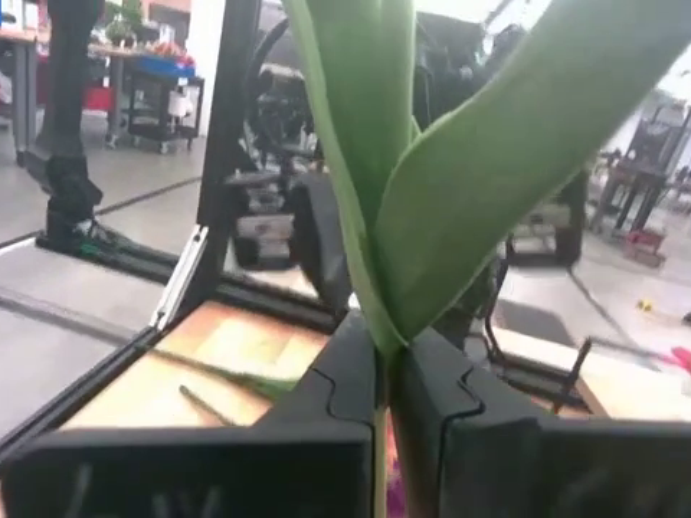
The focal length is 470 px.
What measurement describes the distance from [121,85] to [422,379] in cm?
492.4

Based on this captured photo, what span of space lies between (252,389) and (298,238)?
31.2cm

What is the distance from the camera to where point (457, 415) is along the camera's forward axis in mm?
62

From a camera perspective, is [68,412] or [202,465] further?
[68,412]

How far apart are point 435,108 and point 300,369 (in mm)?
408

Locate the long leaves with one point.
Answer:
(451, 189)

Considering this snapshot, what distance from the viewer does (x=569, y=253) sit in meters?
0.241

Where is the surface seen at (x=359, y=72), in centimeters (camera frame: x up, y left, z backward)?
(3.4, -0.2, -8.5)

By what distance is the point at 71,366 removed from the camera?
5.422 feet

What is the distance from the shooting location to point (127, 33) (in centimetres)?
414.2

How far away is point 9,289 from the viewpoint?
1.997 meters

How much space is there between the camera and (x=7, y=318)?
1.817m

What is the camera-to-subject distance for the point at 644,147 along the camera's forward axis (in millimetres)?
4490

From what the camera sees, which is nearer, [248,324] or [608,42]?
[608,42]

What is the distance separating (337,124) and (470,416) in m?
0.055

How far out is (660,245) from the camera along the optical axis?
177.46 inches

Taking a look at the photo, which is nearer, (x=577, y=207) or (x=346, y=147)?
(x=346, y=147)

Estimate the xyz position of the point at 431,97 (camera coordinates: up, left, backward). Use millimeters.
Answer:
(84, -44, -243)
